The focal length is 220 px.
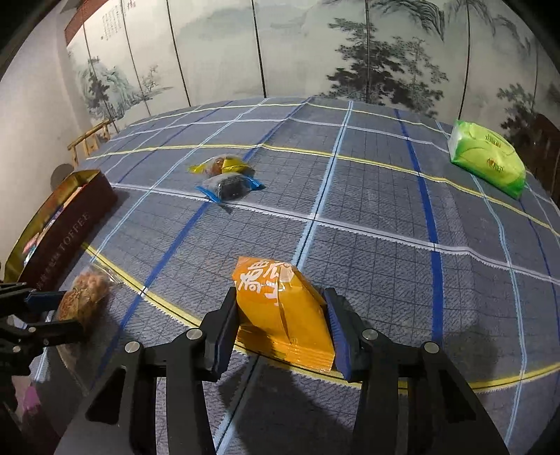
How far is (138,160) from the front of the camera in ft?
1.020

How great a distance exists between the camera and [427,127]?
0.307 metres

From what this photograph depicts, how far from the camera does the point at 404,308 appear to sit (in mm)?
115

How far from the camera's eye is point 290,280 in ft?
0.308

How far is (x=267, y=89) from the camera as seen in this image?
0.876 meters

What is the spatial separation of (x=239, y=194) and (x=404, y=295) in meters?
0.164

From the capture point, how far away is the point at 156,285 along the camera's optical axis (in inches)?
5.62

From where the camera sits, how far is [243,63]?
0.785m

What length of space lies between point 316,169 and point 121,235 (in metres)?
0.223

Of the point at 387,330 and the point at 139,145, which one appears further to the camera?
the point at 139,145

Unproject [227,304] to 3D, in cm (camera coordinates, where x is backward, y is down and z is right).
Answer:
(-9.7, 3.2, -2.5)

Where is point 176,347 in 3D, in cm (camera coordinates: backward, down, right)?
(-6.6, 4.1, -3.9)

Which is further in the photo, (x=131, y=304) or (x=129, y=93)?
(x=129, y=93)

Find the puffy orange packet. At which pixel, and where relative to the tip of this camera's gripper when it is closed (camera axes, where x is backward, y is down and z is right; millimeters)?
(280, 308), offset (38, -5, -1)

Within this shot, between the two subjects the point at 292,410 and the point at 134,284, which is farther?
the point at 134,284

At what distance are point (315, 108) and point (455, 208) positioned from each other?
0.321 meters

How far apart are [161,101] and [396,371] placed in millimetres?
1625

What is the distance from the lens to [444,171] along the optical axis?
20.9 centimetres
